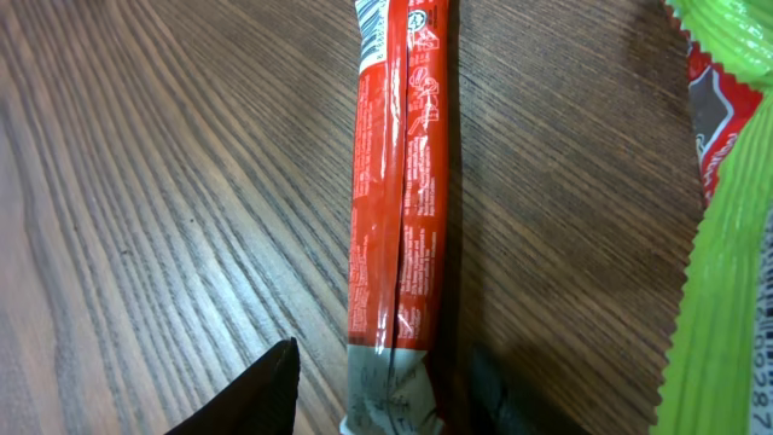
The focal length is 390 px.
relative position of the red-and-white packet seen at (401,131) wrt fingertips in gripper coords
0.2 inches right, then 1.9 inches up, then 1.4 inches forward

